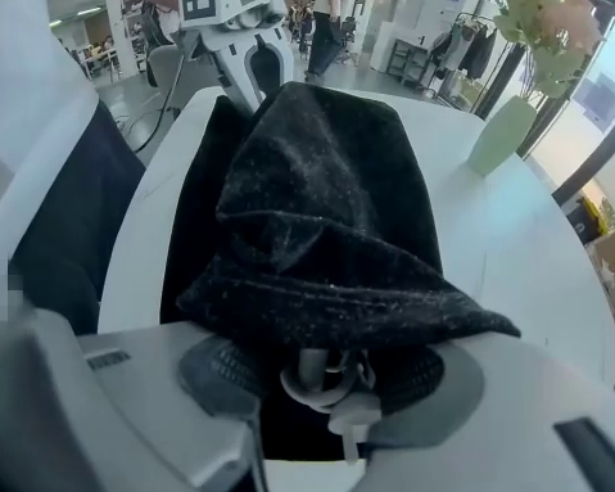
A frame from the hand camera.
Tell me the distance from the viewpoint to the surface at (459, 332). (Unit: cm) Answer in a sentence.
From the look of it, the surface at (459, 332) is 6.0 centimetres from the camera.
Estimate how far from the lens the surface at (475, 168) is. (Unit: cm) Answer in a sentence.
Relative to the camera, the surface at (475, 168) sits at a depth of 21.2 centimetres.
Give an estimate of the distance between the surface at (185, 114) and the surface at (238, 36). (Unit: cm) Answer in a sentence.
The estimated distance from the surface at (238, 36) to the surface at (185, 114) is 15.3 centimetres.
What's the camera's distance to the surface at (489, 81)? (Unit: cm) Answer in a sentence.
The distance from the camera to the surface at (489, 81) comes out to 134.3 centimetres.
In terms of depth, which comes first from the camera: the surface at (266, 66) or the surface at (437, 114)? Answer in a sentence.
Checking the surface at (266, 66) against the surface at (437, 114), the one with less depth is the surface at (266, 66).
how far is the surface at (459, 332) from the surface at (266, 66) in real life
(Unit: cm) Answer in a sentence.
distance from the surface at (266, 66) to the surface at (459, 332) is roughly 29.2 centimetres
